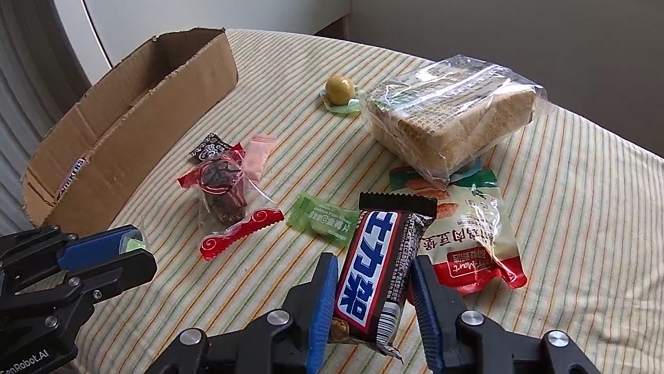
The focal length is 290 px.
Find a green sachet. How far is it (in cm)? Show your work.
Location: (312, 215)
Endpoints: (316, 234), (328, 202)
Size in pixels = sqrt((328 - 316)^2 + (234 - 202)^2) = 34 px
Real size: about 2.2 cm
Distance from the camera = focal length * real size / size in pixels = 290 * 2.2 / 34 = 18.8 cm
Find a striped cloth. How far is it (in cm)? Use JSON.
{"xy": [567, 180], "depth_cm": 19.4}
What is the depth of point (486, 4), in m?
0.53
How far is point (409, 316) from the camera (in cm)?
14.3
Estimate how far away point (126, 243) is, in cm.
12.2
